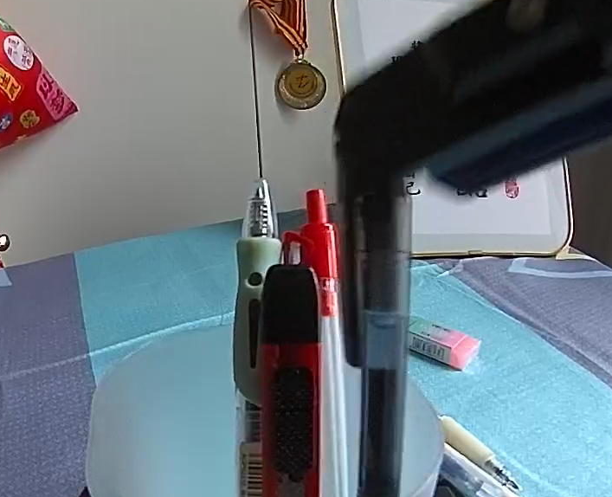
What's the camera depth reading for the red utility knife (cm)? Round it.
11
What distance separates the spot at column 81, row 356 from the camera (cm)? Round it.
29
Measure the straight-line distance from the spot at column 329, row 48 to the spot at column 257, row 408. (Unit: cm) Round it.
65
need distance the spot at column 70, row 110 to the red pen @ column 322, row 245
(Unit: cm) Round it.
56
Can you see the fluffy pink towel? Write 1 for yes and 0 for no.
0
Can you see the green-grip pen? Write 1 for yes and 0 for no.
1
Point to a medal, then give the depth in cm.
column 299, row 80, 68 centimeters
